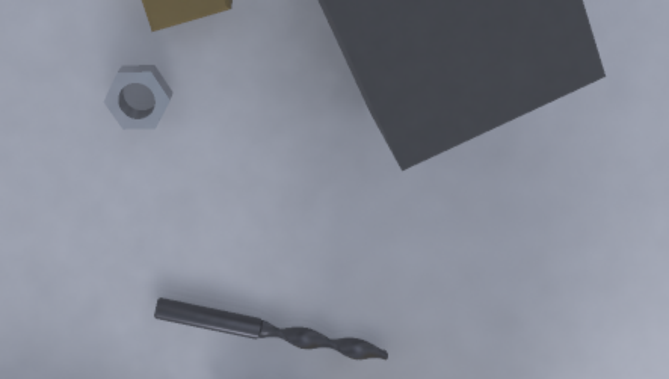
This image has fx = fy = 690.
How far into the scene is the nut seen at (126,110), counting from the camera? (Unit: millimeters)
Its depth is about 189 millimeters.
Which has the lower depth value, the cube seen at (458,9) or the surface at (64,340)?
The closer one is the cube seen at (458,9).
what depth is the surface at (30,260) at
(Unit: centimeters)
20.9 centimeters, roughly.
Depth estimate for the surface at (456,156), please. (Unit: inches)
I'd estimate 8.4 inches.
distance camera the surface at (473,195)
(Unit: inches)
Roughly 8.6 inches from the viewpoint.
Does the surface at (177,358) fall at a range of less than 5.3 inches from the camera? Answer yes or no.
No
